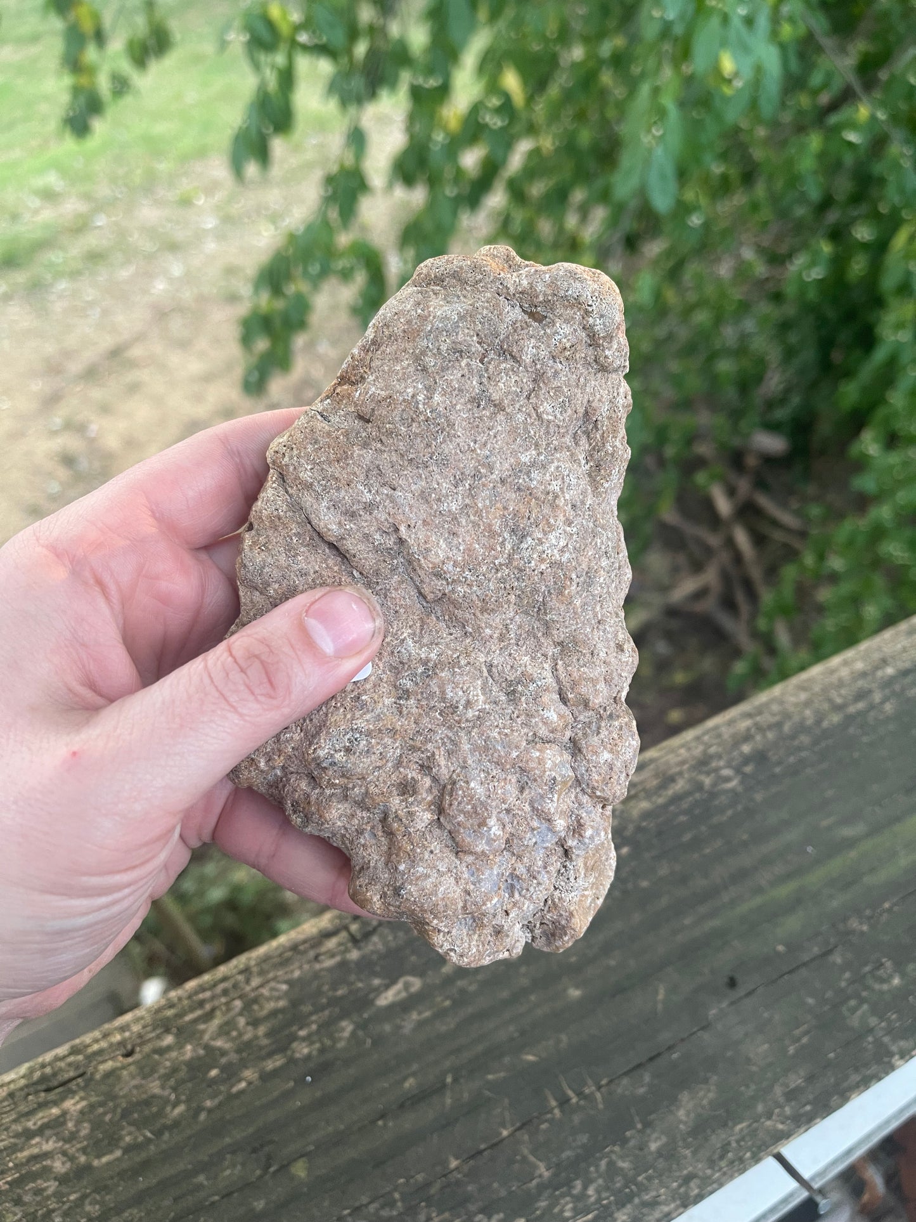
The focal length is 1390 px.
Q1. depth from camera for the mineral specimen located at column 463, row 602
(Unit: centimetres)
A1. roughly 31.6cm

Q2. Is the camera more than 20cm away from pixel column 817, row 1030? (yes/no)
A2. yes

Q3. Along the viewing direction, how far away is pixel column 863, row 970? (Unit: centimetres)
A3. roughly 35.4cm

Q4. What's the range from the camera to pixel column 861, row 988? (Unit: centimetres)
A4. roughly 35.1cm

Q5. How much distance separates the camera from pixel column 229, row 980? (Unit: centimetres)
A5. roughly 35.0cm

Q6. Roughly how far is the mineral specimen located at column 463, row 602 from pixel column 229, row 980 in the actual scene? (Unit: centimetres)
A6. roughly 11.6cm

